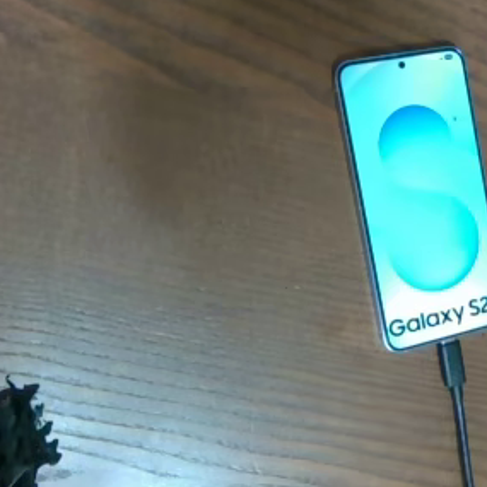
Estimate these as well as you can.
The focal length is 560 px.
1. What would the phone measure tip to tip? Tell me briefly.
It's about 14.5 centimetres long.
2. Estimate the distance from the camera to the phone. Tell me briefly.
Its depth is about 27.4 centimetres.
